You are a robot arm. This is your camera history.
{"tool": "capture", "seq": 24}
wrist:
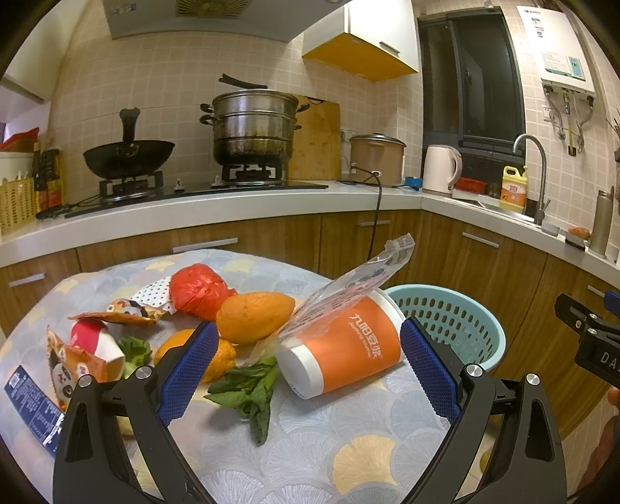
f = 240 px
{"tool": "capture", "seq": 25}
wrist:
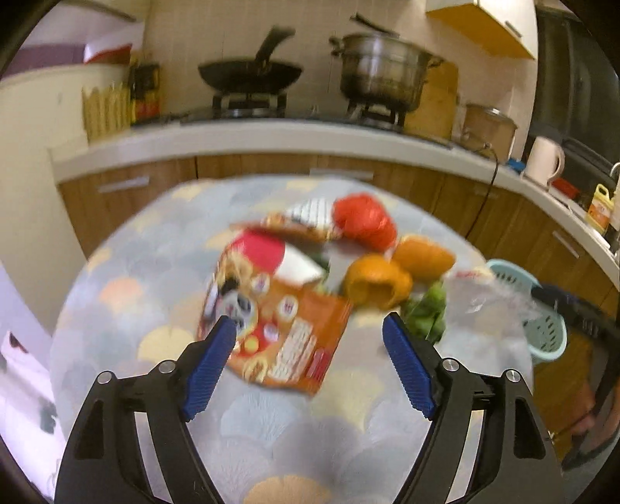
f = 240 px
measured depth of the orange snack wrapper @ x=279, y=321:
16 cm
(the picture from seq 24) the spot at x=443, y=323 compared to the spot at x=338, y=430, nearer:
The spot at x=338, y=430
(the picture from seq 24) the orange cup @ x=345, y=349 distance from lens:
18 cm
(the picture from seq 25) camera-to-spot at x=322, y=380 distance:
16 cm
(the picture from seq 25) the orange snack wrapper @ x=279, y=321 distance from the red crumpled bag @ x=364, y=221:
16 cm
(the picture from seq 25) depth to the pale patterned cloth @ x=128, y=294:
19 cm
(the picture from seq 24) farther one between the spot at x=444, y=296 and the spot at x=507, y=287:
The spot at x=507, y=287
